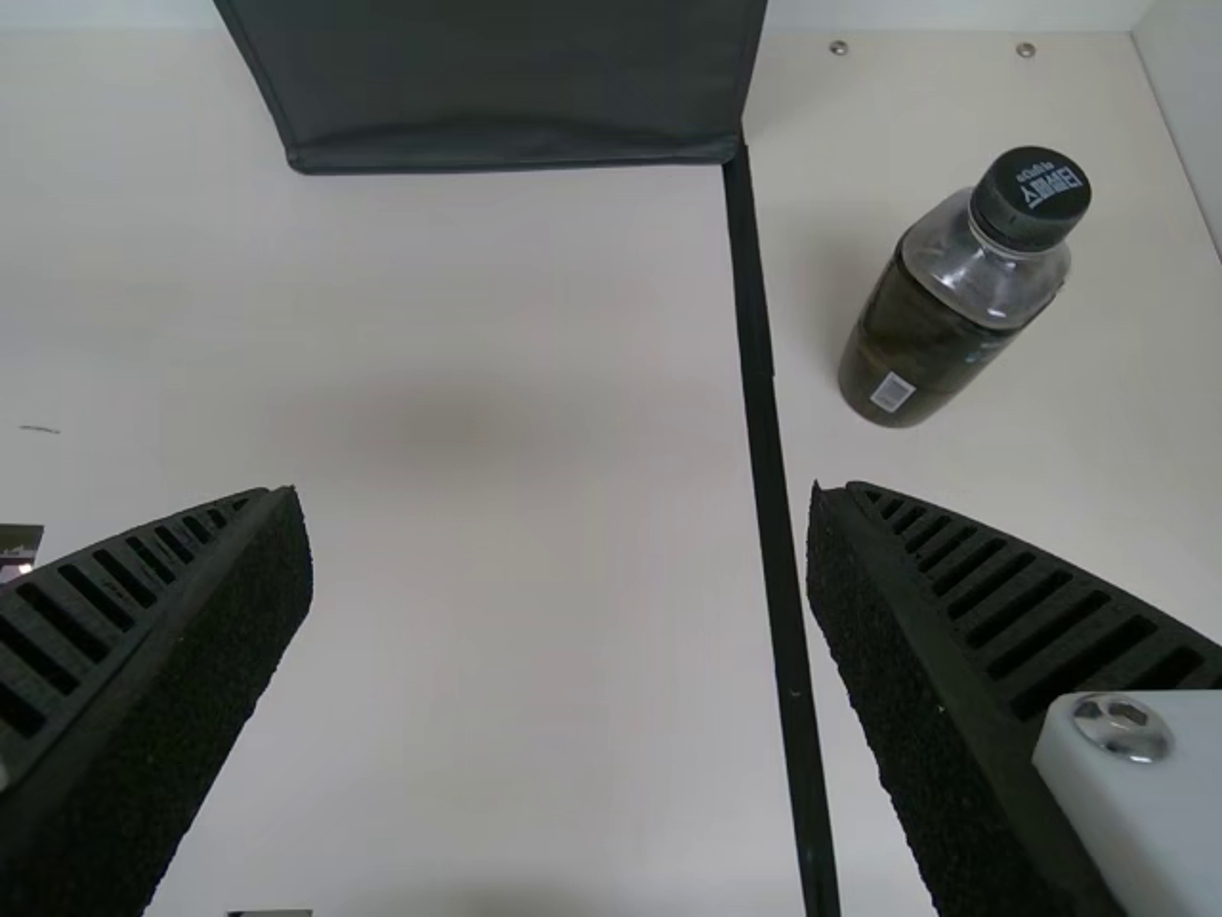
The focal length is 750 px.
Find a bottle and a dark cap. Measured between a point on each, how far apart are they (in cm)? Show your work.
Bottle: at (978, 266), depth ≈ 31.2 cm
Dark cap: at (1033, 195), depth ≈ 28.8 cm
Difference in the image plane ≈ 2.4 cm
Depth difference = 31.2 − 28.8 = 2.4 cm
Total distance = √(difference in the image plane² + depth difference²) = √(2.4² + 2.4²) = 3.4 cm
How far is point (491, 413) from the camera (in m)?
0.425
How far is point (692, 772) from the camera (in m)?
0.355
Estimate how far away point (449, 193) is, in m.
0.486
